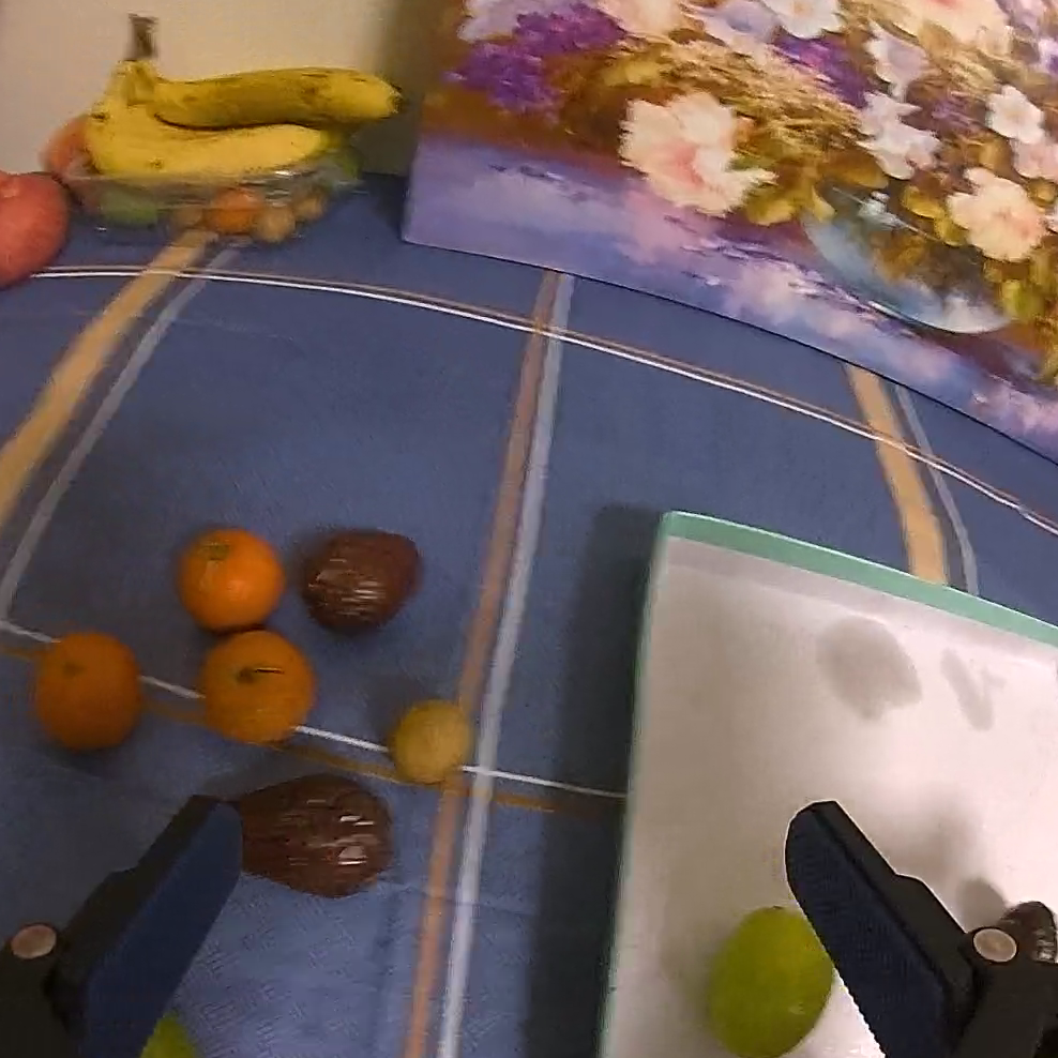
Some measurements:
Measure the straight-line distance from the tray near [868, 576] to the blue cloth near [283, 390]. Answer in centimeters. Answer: I get 27.5 centimeters.
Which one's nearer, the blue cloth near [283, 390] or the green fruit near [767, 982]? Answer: That would be the green fruit.
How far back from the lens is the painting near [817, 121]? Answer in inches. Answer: Close to 10.4 inches.
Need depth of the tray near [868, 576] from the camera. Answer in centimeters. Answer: The depth is 25.6 centimeters.
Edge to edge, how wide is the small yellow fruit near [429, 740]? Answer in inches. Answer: Maybe 1.1 inches.
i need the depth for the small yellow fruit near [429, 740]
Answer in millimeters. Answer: About 200 millimeters from the camera.
